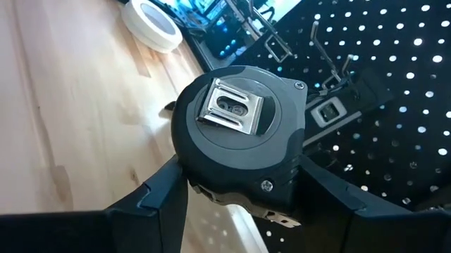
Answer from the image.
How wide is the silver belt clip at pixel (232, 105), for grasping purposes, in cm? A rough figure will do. 2 cm
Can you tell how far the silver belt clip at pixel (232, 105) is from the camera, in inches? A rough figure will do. 4 in
